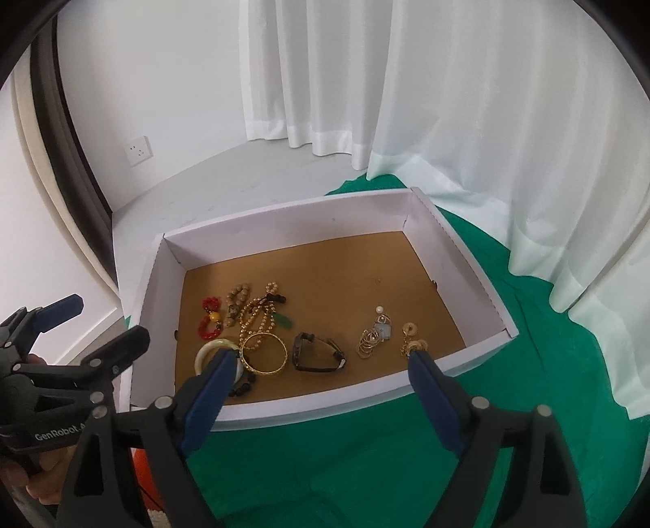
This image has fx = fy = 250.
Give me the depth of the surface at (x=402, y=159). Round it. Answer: 56 centimeters
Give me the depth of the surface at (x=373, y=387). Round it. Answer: 22 centimeters
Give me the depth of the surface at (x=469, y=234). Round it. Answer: 48 centimeters
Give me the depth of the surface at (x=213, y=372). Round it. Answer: 9 centimeters
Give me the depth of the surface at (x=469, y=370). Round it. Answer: 31 centimeters
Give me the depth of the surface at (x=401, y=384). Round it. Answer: 22 centimeters
